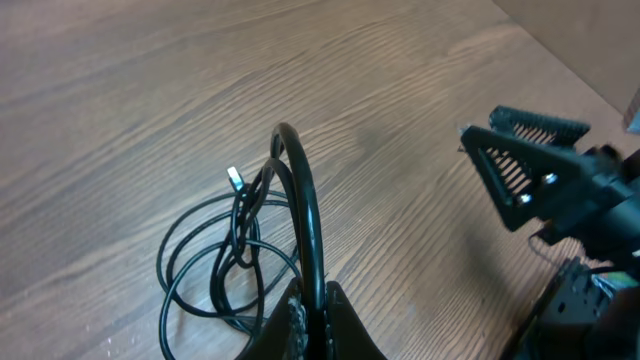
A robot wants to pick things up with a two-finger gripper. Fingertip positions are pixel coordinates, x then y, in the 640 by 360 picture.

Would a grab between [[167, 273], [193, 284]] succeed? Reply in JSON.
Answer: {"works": true}

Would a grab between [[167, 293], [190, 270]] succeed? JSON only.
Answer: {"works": false, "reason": "too_narrow"}

